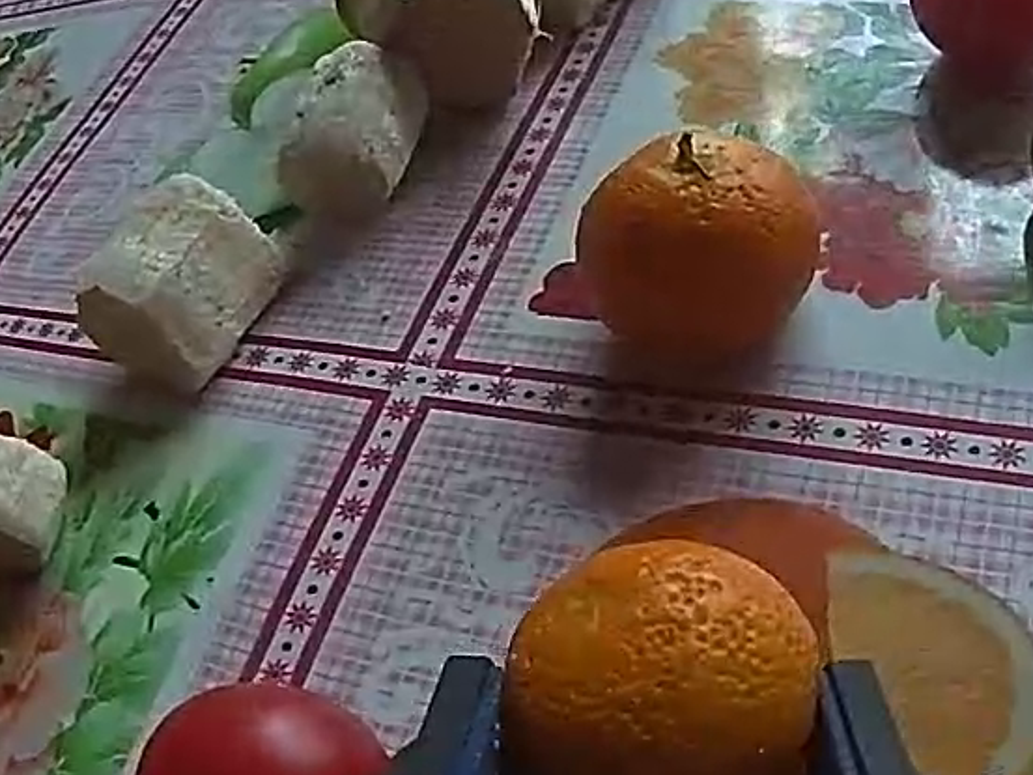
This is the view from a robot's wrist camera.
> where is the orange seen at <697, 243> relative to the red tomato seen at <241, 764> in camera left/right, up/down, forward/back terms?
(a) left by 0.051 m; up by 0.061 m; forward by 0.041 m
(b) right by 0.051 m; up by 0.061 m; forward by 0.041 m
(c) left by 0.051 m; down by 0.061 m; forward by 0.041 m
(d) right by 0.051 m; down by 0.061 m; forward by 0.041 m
(b) right by 0.051 m; up by 0.061 m; forward by 0.041 m
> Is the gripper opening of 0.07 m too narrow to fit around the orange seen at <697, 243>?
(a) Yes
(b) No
(b) No
